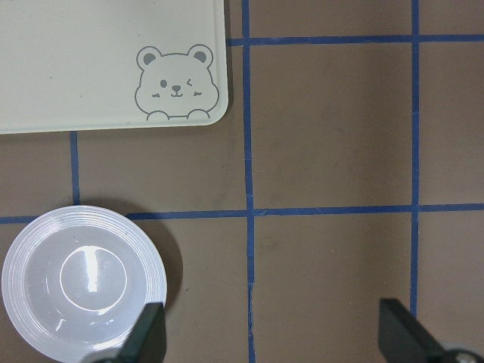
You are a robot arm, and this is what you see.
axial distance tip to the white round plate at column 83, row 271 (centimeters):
33.3
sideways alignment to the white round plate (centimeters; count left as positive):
24.2
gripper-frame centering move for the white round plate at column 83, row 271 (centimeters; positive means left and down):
24.2, 10.9
